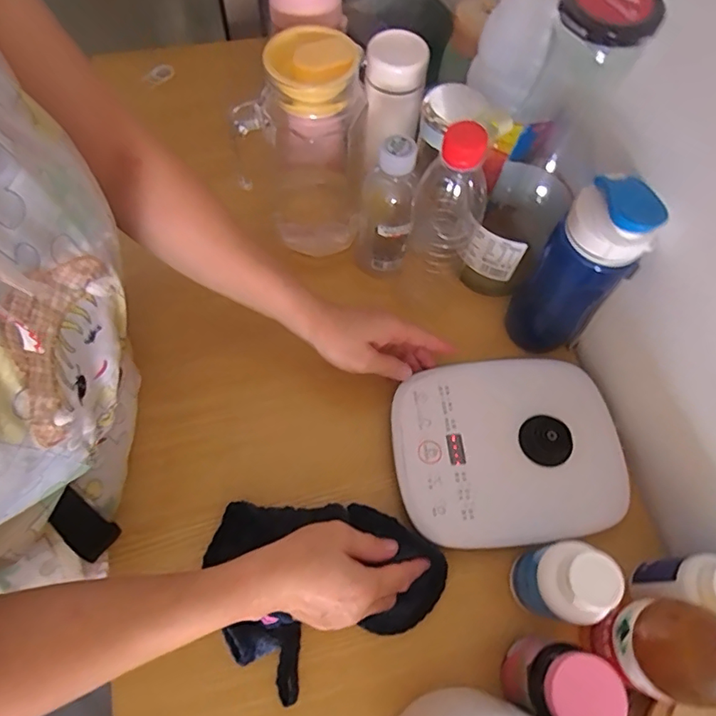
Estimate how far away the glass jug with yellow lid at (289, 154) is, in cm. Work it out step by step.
Edge pixels: (311, 25), (298, 253)
Real size: about 22.3 cm
Size in pixels = sqrt((311 - 298)^2 + (253 - 25)^2) = 228 px
Focal length: about 510 px
Depth = focal length * real size / size in pixels = 510 * 22.3 / 228 = 49.9 cm
